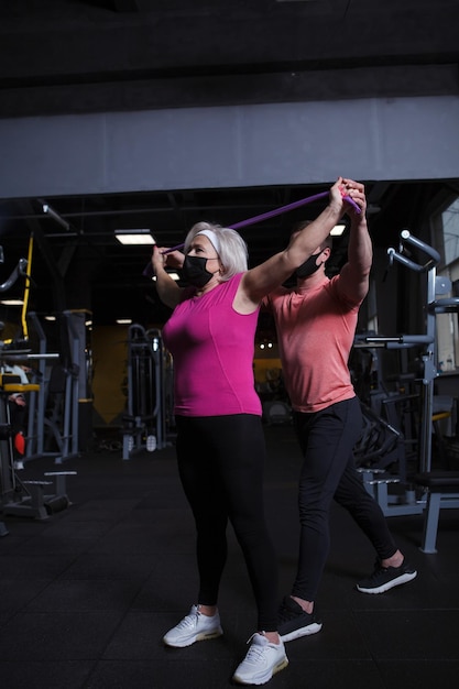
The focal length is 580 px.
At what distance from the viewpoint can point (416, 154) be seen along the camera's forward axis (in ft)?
16.8

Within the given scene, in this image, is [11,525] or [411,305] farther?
[411,305]

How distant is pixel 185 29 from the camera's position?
471cm

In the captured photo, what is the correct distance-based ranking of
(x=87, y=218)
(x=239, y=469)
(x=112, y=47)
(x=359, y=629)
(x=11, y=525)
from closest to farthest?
(x=239, y=469) → (x=359, y=629) → (x=11, y=525) → (x=112, y=47) → (x=87, y=218)

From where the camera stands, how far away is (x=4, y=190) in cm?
536

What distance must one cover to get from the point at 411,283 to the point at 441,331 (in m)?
1.81

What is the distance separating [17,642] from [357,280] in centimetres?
166

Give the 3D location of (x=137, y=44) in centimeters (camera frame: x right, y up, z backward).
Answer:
(-77, 249, -483)

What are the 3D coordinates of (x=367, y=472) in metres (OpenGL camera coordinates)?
(0.95, -0.88, -4.01)

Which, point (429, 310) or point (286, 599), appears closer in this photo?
point (286, 599)

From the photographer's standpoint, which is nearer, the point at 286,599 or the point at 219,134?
the point at 286,599

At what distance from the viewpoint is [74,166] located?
5312 millimetres

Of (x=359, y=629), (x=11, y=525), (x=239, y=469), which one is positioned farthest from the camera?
(x=11, y=525)

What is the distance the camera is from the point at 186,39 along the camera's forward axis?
4.76 m

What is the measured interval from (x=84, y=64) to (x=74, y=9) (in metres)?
0.41

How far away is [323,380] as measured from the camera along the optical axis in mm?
2070

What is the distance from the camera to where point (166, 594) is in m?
2.40

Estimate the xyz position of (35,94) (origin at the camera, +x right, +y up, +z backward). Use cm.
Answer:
(-176, 227, -527)

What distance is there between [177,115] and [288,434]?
7242 millimetres

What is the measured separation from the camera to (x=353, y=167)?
5145mm

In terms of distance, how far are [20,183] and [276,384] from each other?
38.5 ft

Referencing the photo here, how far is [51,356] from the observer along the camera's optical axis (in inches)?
141

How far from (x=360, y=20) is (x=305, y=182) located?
1316 millimetres
